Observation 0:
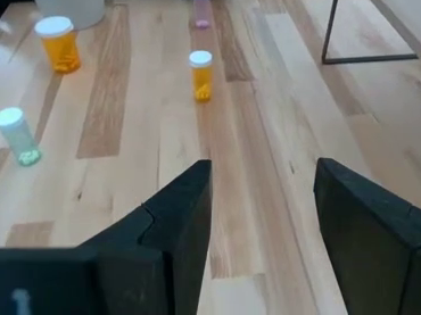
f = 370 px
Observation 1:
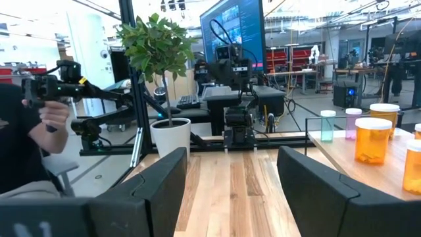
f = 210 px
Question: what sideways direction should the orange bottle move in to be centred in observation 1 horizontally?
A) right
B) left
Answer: B) left

